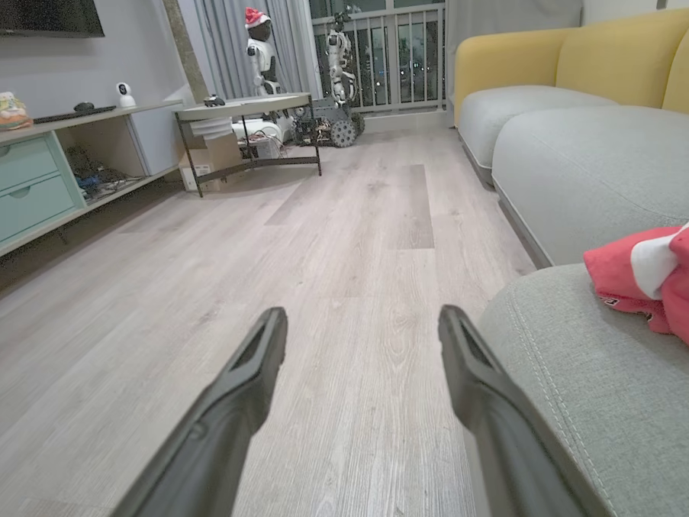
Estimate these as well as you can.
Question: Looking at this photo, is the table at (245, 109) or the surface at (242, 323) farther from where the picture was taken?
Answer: The table at (245, 109)

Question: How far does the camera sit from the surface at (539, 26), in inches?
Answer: Approx. 112.5 in

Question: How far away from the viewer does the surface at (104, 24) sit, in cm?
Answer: Approx. 231.4 cm

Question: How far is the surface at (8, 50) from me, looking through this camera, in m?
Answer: Approx. 1.741 m

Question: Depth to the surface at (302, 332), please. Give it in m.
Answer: Approx. 0.982 m

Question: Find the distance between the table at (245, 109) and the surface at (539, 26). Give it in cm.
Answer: Approx. 237.4 cm

